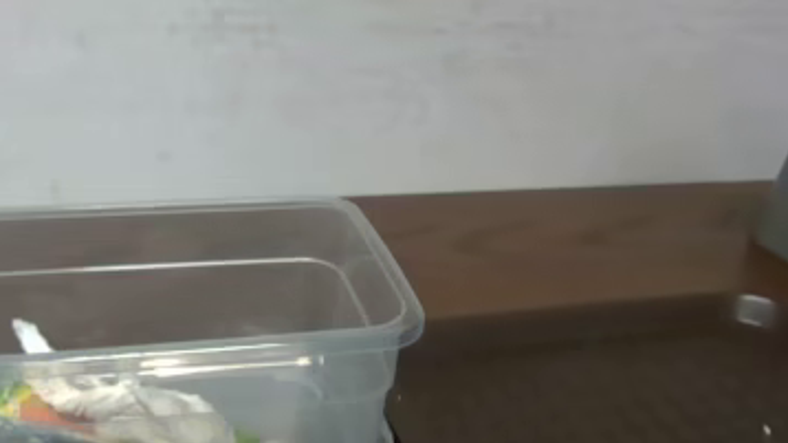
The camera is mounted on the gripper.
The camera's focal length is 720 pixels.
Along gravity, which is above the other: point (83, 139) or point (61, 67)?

point (61, 67)

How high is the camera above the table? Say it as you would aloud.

twenty-four centimetres

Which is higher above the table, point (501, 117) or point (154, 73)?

point (154, 73)

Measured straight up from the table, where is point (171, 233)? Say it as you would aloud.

eight centimetres

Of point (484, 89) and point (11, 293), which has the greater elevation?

point (484, 89)

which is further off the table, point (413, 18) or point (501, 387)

point (413, 18)

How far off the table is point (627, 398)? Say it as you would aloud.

zero centimetres

